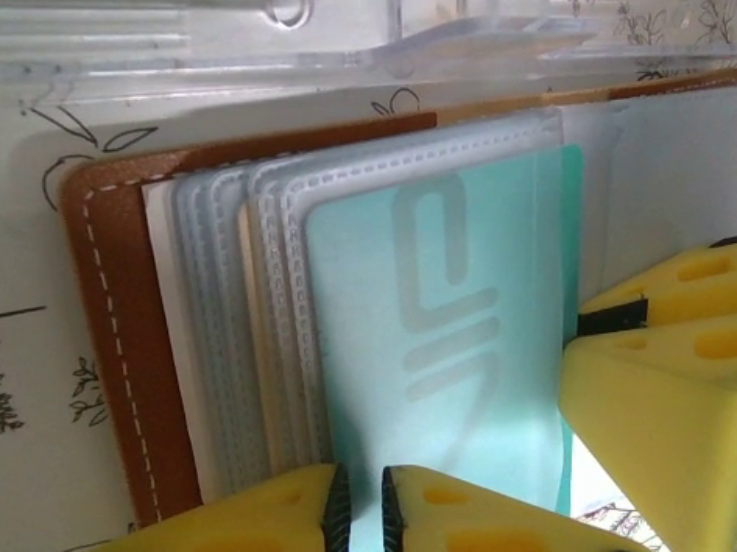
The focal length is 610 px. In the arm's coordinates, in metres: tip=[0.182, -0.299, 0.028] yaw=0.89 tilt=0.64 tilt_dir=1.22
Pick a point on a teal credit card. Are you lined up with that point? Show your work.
Teal credit card: pixel (457, 346)
Spot straight below the gripper: (357, 486)
Offset right in the picture ≈ 0.019 m
Offset up in the picture ≈ 0.019 m
Picture right, in the arm's axes = (cos(yaw), sin(yaw)) = (cos(0.89), sin(0.89)) = (0.629, 0.777)
Picture up, in the arm's axes = (-sin(yaw), cos(yaw)) = (-0.777, 0.629)
Move = offset right × picture right + offset up × picture up = 0.019 × (0.629, 0.777) + 0.019 × (-0.777, 0.629) = (-0.003, 0.027) m
Target = tip + move = (0.182, -0.299) + (-0.003, 0.027) = (0.179, -0.272) m
Length of the move = √((-0.003)² + 0.027²) = 0.027 m
Lined up (within 0.02 m)? 0.027 ≥ 0.02, so no
